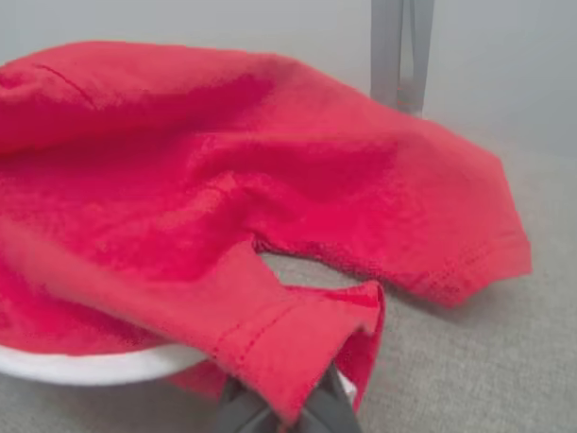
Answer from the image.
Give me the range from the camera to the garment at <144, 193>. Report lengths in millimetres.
About 235 millimetres from the camera.
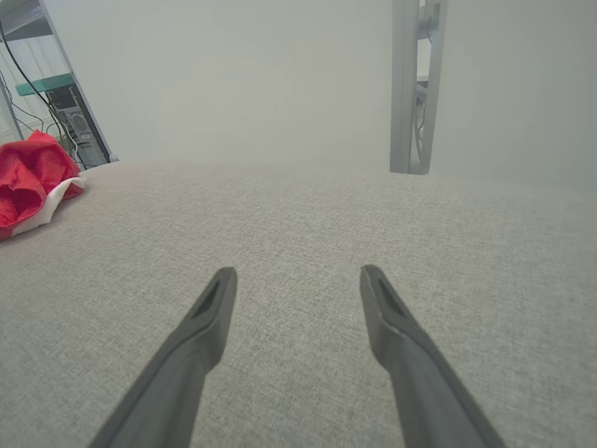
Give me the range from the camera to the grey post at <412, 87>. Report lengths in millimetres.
About 519 millimetres from the camera.
